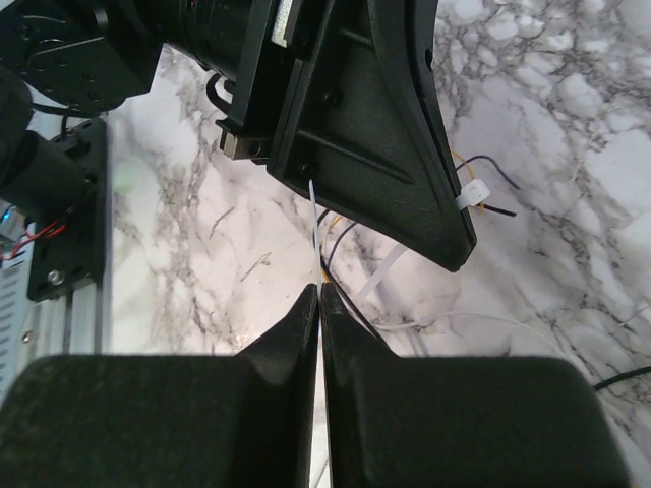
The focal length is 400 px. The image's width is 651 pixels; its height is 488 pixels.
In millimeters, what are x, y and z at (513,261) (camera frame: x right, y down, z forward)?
(108, 9, 231)

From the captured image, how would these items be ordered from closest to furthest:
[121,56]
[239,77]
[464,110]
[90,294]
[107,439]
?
[107,439], [239,77], [121,56], [464,110], [90,294]

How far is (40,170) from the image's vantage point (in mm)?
328

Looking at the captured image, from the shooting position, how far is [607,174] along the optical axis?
0.782ft

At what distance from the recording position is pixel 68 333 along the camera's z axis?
1.005ft

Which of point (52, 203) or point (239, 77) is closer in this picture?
point (239, 77)

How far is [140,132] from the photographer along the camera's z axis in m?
0.394

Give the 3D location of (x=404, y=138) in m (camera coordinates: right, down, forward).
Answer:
(0.027, -0.038, 0.143)

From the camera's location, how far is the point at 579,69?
0.278 m

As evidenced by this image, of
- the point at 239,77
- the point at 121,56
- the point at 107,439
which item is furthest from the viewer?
the point at 121,56

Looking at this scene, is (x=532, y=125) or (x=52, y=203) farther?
(x=52, y=203)

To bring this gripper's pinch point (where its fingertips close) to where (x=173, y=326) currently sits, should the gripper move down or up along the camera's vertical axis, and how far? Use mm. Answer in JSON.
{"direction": "down", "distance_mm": 39}

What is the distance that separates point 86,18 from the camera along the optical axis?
185mm

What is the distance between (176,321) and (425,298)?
17.2cm

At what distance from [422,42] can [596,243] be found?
156 millimetres

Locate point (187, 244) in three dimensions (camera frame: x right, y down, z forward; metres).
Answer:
(-0.109, -0.001, 0.310)

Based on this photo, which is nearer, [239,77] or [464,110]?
[239,77]

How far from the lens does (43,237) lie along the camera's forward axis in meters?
0.344

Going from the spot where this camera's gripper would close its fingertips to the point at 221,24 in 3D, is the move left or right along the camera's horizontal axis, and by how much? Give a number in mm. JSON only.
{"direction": "left", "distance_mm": 38}

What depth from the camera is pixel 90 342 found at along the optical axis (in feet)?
0.973

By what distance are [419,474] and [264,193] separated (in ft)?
0.961

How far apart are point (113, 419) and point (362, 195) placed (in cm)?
13.7

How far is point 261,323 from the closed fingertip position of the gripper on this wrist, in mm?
122

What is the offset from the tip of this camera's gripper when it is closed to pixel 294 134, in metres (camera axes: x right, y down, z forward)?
(-0.007, -0.061, 0.004)

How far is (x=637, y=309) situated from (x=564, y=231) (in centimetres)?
5.4

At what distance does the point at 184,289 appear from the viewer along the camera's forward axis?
11.47 inches

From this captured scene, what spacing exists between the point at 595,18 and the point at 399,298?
0.851ft
